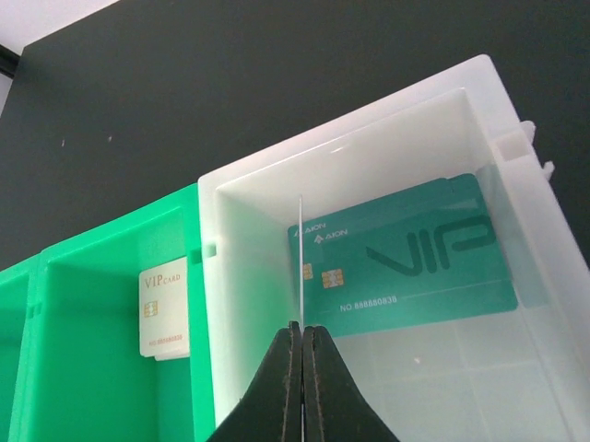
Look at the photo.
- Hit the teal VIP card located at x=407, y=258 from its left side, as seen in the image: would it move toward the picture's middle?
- No
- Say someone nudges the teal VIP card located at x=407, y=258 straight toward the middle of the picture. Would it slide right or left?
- Left
